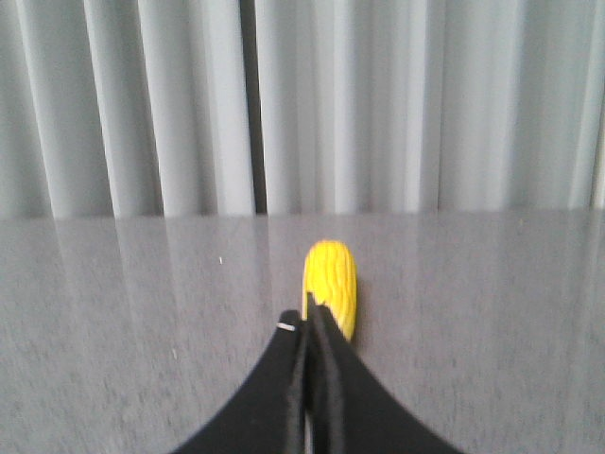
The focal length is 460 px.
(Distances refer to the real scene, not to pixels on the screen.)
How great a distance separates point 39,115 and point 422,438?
2.713ft

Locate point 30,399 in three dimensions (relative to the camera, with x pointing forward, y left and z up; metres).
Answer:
(0.332, 0.190, -0.130)

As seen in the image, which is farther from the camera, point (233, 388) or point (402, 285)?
point (402, 285)

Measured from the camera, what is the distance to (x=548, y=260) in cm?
54.0

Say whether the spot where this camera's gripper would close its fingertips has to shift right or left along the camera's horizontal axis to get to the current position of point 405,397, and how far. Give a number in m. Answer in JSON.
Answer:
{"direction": "right", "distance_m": 0.068}

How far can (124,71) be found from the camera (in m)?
0.743

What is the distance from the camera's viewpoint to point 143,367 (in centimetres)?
36.4

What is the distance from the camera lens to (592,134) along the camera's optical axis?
0.703m

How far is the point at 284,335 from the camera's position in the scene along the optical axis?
0.318 ft

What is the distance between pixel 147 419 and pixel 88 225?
20.52 inches

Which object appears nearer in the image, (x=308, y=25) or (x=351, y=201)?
(x=308, y=25)

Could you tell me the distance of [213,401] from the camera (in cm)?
32.3

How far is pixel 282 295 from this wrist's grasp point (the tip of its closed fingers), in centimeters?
36.3

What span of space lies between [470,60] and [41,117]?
2.197 feet

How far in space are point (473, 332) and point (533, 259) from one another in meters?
0.199

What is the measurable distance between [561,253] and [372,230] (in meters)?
0.237

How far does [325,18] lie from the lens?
68.1 cm

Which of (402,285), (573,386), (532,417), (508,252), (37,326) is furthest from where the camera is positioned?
(508,252)

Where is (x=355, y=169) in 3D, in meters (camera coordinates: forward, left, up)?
(0.734, -0.089, 0.073)

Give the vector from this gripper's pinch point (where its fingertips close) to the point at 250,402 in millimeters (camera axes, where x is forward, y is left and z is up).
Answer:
(-42, 11, 2)

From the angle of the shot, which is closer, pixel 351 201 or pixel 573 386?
pixel 573 386

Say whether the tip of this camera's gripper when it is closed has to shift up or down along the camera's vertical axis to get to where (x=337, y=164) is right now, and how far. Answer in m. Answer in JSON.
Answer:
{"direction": "up", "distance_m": 0.114}

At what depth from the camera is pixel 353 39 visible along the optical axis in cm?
67.1

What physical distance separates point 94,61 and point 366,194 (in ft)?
1.546

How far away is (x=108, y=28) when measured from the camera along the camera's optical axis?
714 millimetres

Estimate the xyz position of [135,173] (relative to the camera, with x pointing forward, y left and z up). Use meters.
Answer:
(0.790, 0.277, 0.072)

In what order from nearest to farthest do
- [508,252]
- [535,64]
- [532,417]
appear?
1. [532,417]
2. [508,252]
3. [535,64]
